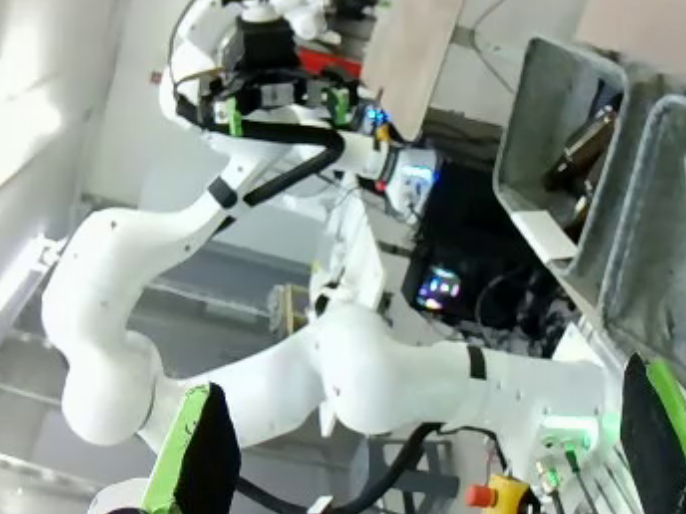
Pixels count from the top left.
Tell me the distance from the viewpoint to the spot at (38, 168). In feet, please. 15.4 feet
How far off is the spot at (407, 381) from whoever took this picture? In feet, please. 3.0 feet
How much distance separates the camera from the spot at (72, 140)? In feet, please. 17.4 feet
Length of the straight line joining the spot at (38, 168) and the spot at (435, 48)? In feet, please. 12.1 feet
